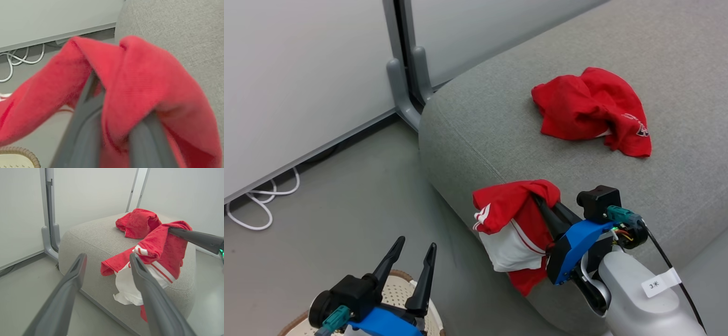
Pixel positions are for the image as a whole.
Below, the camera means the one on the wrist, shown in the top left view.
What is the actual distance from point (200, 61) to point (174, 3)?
0.137 metres

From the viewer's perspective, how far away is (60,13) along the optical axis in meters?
0.778

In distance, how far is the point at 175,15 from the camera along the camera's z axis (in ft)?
1.162

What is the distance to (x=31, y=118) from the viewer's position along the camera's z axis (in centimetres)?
10.8

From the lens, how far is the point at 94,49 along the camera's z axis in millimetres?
90

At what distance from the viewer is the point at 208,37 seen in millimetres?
303

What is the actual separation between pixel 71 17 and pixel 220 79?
2.074ft

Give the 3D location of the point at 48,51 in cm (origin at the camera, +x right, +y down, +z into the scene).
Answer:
(-23.4, -12.0, 90.3)

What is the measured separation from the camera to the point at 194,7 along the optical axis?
0.351m

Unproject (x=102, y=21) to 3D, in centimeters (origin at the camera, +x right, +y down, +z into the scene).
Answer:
(-3.4, -21.4, 83.2)

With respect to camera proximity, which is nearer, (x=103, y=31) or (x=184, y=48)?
(x=184, y=48)

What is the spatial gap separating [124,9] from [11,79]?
540 millimetres

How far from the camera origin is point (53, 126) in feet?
2.260

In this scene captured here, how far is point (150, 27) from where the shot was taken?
0.363 meters

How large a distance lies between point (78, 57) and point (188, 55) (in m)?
0.226

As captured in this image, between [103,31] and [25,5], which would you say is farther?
[103,31]

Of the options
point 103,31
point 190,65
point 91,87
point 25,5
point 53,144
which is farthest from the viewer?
point 103,31
